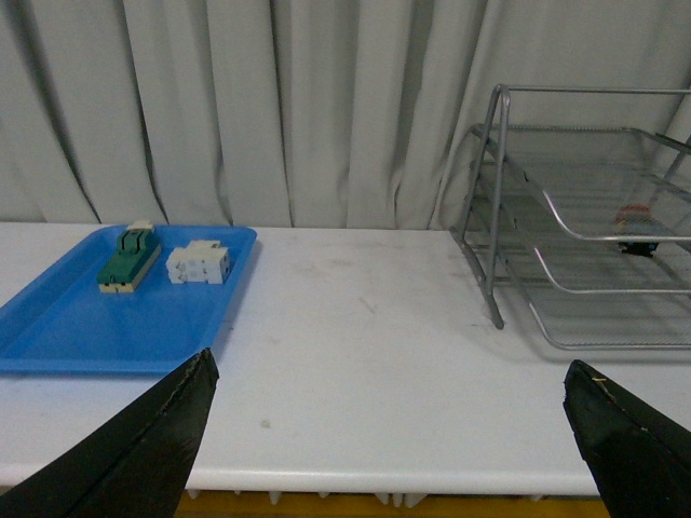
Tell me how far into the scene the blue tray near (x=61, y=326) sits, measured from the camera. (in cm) about 52.3cm
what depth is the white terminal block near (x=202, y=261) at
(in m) about 0.587m
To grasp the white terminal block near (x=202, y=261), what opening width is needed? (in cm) about 8.4cm
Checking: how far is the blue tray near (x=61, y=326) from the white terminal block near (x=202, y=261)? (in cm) about 18.5cm
